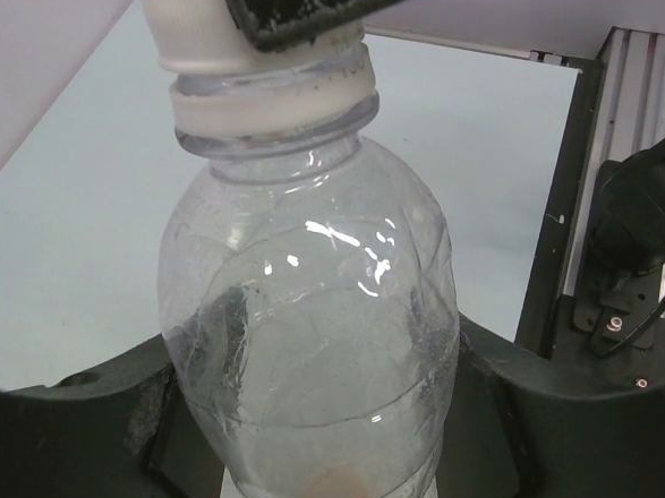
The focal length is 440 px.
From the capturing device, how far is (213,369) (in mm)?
76

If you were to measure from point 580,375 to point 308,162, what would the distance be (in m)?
0.062

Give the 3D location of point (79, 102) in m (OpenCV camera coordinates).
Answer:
(-0.372, -0.216, 0.646)

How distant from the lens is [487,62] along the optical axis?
1.885 feet

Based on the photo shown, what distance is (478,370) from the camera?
3.16 inches

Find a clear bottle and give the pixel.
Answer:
(308, 344)

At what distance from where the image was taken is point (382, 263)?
7.7 centimetres

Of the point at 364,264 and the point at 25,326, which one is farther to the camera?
the point at 25,326

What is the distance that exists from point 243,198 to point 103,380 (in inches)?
1.50

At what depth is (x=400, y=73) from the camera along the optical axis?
0.587 m

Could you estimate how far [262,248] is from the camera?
73mm

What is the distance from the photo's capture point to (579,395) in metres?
0.061

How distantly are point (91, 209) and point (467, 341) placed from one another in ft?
1.900

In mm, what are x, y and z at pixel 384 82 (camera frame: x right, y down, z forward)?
(69, -222, 584)

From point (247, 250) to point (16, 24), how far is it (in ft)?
2.361

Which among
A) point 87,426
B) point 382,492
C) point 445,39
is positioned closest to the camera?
point 87,426

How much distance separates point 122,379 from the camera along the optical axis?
0.074m

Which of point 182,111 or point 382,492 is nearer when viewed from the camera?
point 182,111
